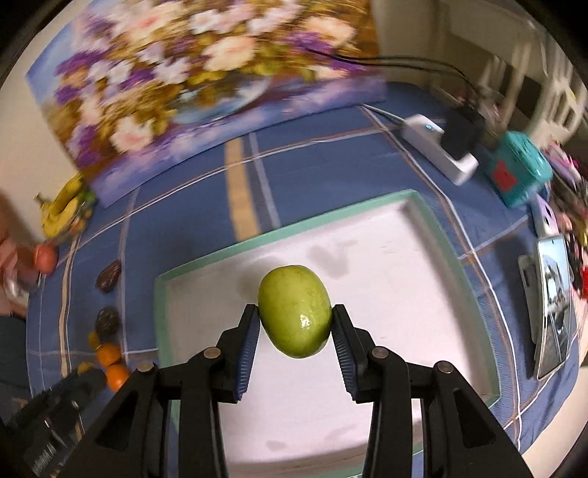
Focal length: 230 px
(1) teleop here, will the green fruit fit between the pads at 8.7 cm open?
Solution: yes
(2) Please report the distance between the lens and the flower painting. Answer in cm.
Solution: It's about 22.0 cm away.
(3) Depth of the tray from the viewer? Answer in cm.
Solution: Approximately 21.1 cm.
